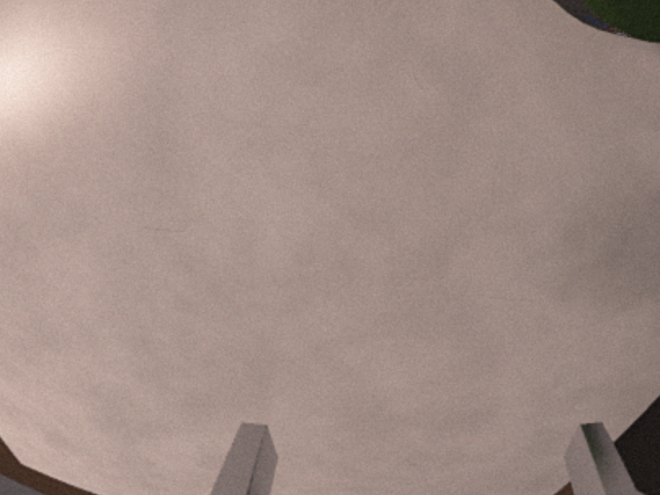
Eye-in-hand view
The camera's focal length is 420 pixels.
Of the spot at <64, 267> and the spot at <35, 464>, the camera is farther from the spot at <35, 464>.
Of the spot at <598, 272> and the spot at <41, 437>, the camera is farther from the spot at <41, 437>.
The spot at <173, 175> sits 18.3 cm from the camera.
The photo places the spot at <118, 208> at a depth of 19.4 cm.
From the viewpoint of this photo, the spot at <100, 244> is 20.7 cm away.
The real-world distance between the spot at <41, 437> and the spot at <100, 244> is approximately 32.1 cm.
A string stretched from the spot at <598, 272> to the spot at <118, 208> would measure 25.1 cm.
